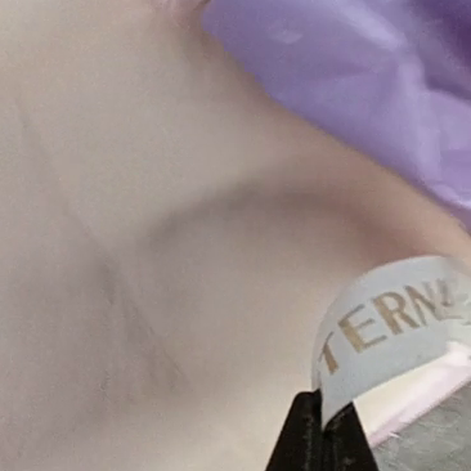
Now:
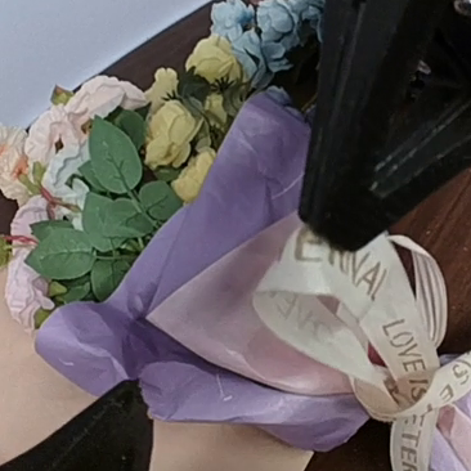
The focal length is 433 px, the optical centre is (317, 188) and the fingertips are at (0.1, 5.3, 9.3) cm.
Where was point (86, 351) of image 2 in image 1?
[353, 25]
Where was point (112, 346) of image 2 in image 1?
[414, 36]
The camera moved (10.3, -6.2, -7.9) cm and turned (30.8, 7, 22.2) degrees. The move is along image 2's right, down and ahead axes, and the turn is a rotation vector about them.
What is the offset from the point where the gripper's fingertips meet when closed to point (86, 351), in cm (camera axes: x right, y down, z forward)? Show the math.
In image 1: (353, 25)
Lens distortion: too large to triangulate
Estimated depth ≈ 17.7 cm
Right of the camera ≈ -11.0 cm
Down from the camera ≈ 7.8 cm
Offset = (right, down, depth) - fingertips = (-11.0, 7.8, 17.7) - (0.1, 5.3, 9.3) = (-11.1, 2.5, 8.4) cm
Between the fingers? no
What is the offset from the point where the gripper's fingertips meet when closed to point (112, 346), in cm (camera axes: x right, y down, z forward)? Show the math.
In image 1: (414, 36)
Lens distortion: too large to triangulate
Estimated depth ≈ 18.6 cm
Right of the camera ≈ -10.0 cm
Down from the camera ≈ 7.7 cm
Offset = (right, down, depth) - fingertips = (-10.0, 7.7, 18.6) - (0.1, 5.3, 9.3) = (-10.1, 2.4, 9.3) cm
Between the fingers? no
